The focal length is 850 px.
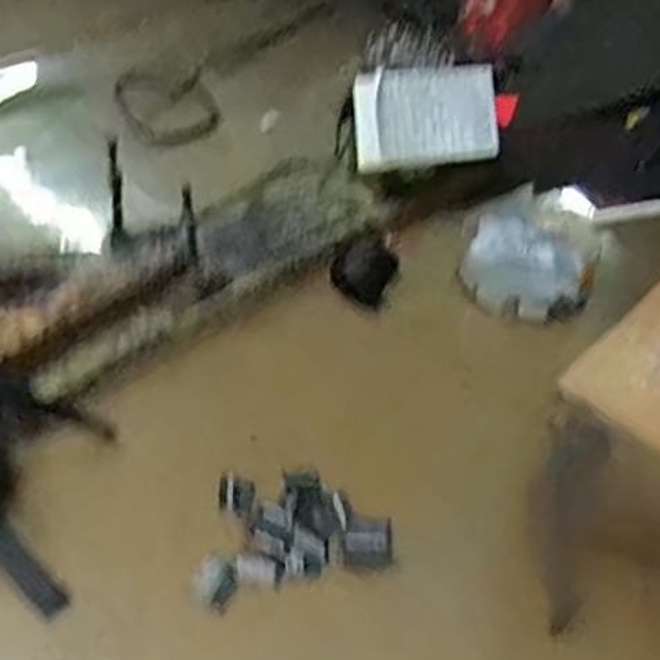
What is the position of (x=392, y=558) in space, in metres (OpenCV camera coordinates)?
(0.032, 0.117, 0.431)

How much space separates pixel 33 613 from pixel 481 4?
0.809m

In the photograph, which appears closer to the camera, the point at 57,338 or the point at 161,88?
the point at 57,338

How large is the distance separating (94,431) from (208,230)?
0.202 m

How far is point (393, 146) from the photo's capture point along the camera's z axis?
621mm

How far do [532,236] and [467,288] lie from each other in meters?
0.071

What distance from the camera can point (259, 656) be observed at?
1.272ft

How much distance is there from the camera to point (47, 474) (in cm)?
45.9

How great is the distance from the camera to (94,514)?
1.473 ft

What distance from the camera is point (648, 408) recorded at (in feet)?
1.634

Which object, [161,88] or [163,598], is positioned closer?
[163,598]

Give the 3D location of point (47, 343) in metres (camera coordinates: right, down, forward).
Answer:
(-0.163, 0.008, 0.494)

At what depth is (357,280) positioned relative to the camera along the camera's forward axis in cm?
59.9

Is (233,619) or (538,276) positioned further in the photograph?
(538,276)

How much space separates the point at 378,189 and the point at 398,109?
0.251ft

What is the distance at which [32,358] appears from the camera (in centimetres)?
48.5

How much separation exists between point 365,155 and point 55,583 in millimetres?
363

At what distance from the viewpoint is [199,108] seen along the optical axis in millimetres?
834

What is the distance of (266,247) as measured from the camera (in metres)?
0.609

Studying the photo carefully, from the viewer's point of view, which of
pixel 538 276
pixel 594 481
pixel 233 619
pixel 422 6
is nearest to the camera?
pixel 233 619

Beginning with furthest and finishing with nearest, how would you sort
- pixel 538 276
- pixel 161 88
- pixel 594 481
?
pixel 161 88 > pixel 538 276 > pixel 594 481

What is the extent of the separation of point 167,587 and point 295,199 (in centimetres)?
34.1

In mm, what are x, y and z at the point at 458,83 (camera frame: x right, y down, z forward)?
(95, -183, 629)
